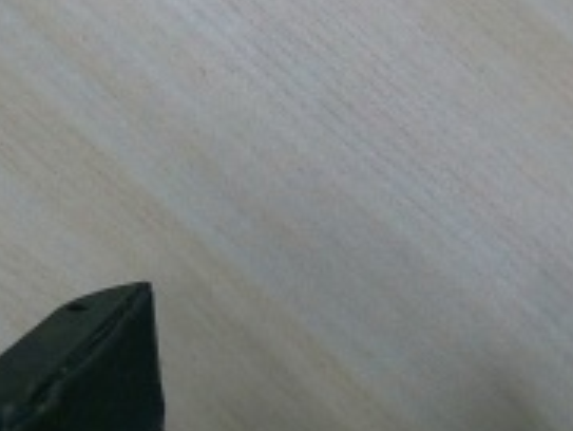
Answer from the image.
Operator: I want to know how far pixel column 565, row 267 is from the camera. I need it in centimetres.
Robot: 12.5 cm
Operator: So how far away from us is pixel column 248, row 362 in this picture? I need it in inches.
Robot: 4.7 in
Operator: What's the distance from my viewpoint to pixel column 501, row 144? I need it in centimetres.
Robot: 13.1 cm
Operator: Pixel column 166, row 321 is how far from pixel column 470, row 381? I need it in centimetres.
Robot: 5.4 cm
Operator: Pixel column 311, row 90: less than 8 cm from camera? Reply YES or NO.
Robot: NO
